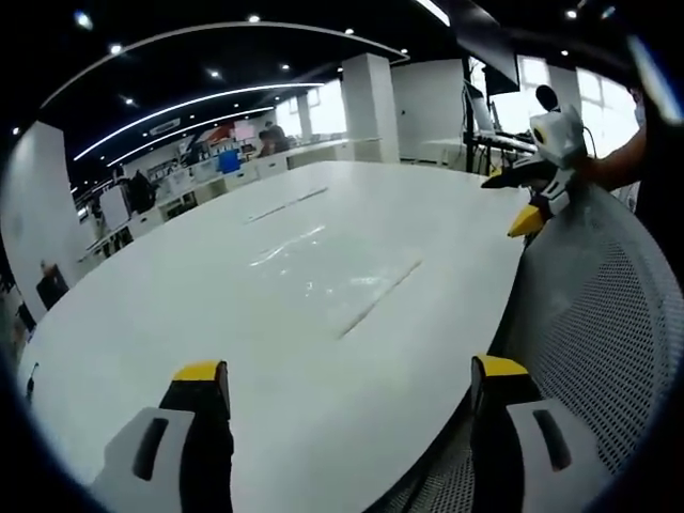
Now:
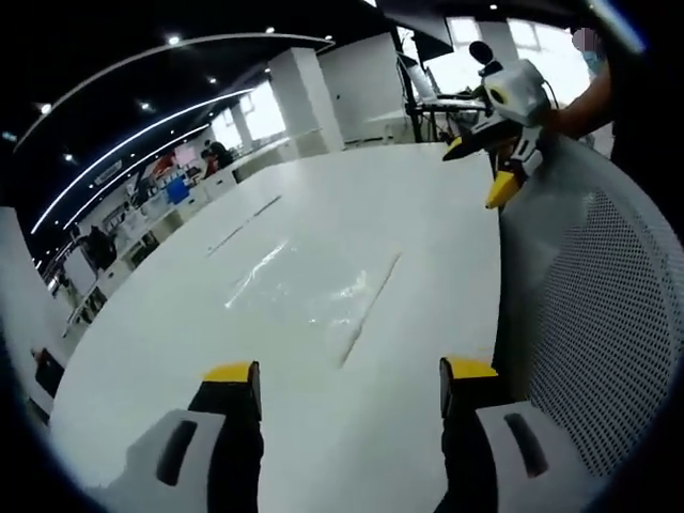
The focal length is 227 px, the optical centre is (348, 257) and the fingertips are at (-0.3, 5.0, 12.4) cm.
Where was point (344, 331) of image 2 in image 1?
[350, 312]
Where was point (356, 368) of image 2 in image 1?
[353, 347]
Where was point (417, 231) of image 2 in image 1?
[442, 246]
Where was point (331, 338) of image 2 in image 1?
[337, 316]
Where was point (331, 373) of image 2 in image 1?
[328, 345]
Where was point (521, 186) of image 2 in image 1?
[544, 222]
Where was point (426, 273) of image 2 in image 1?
[440, 282]
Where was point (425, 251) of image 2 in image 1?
[445, 265]
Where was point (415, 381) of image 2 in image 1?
[410, 372]
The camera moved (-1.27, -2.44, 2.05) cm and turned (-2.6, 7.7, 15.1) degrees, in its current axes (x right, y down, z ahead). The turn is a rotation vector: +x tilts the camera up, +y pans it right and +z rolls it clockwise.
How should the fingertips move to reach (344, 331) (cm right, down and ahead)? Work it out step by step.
Same point in image 1: (350, 312)
Lens distortion: small
With the camera's turn undone = (350, 312) rotated by (2.6, -7.7, -15.1) degrees = (333, 303)
Shift in y = 303 − 331 = -28 px
Pixels from centre = 303 − 257 = 46 px
Depth = (focal length × move down − pixels from centre × move ahead) ÷ shift = (227 × (-2.44) − 46 × 2.05) ÷ (-28) = (-553.88 − 94.3) ÷ (-28) = -648.18 ÷ (-28) = 23.1 cm
Right of the camera ≈ -0.4 cm
Down from the camera ≈ 7.9 cm
Offset = (right, down, depth) − fingertips = (-0.4, 7.9, 23.1) − (-0.3, 5.0, 12.4) = (-0.1, 2.9, 10.7) cm
Between the fingers? no
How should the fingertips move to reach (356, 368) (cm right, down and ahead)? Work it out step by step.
Same point in image 1: (353, 347)
Lens distortion: too large to triangulate
Depth ≈ 19.6 cm
Right of the camera ≈ 0.8 cm
Down from the camera ≈ 10.5 cm
Offset = (right, down, depth) − fingertips = (0.8, 10.5, 19.6) − (-0.3, 5.0, 12.4) = (1.1, 5.5, 7.2) cm
Between the fingers? no
